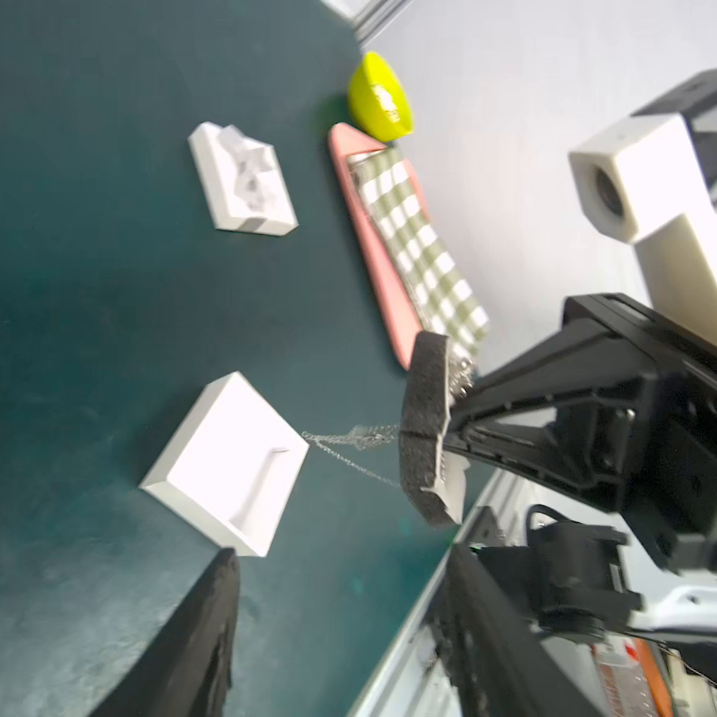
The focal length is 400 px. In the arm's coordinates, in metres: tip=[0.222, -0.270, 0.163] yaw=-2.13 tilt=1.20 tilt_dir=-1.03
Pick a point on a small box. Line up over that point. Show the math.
Small box: at (226, 469)
Where the gripper would land: (85, 579)
Gap right in the image ≈ 0.058 m
Gap up in the image ≈ 0.055 m
Image right, in the arm's axes = (cos(yaw), sin(yaw)) = (cos(-2.13), sin(-2.13)) = (-0.531, -0.848)
Image up, in the arm's axes = (-sin(yaw), cos(yaw)) = (0.848, -0.531)
Move = gap right × image right + gap up × image up = 0.058 × (-0.531, -0.848) + 0.055 × (0.848, -0.531) = (0.016, -0.078) m
Target = tip + move = (0.222, -0.270) + (0.016, -0.078) = (0.238, -0.348) m
Distance to move = √(0.016² + (-0.078)²) = 0.080 m
Lined up before the move (within 0.02 m)? 0.080 ≥ 0.02, so no
